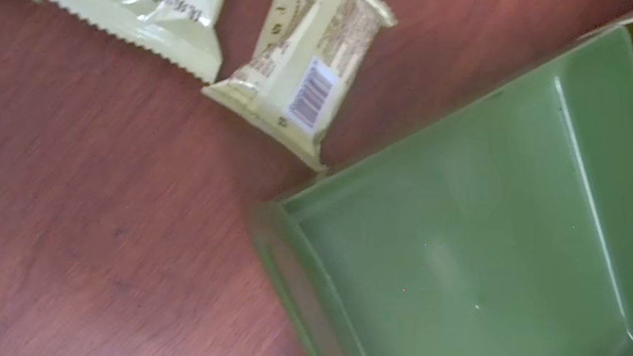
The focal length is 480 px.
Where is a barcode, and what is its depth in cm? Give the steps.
Position in the image: (318, 81)
Edges: (298, 124), (327, 67)
Apparent span = √((327 - 298)² + (124 - 67)²) = 64 px
Actual span ≈ 2.5 cm
Depth = focal length × actual span / apparent span = 480 × 2.5 / 64 = 18.8 cm
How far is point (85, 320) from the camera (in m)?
0.18
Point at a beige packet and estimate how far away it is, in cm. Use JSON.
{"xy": [328, 16], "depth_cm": 19.5}
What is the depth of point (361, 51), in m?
0.20
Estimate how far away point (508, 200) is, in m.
0.25
